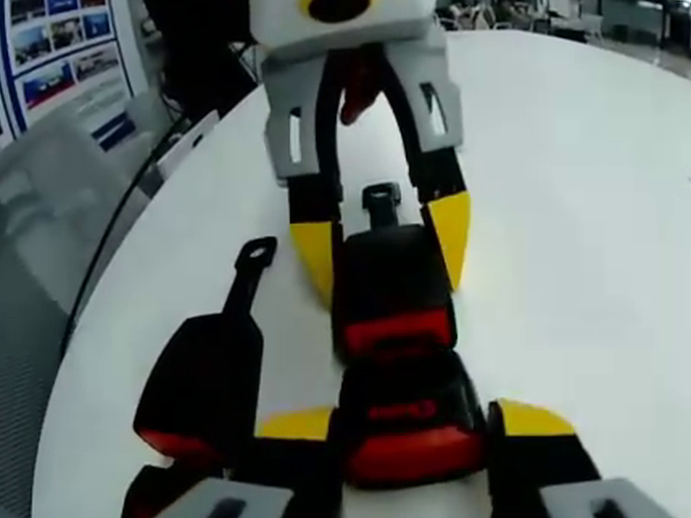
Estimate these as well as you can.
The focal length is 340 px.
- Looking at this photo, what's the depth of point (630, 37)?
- about 3.112 m
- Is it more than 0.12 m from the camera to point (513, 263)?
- yes
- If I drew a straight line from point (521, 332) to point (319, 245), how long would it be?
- about 0.103 m
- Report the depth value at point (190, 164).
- about 0.447 m
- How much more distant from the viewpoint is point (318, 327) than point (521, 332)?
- about 0.034 m
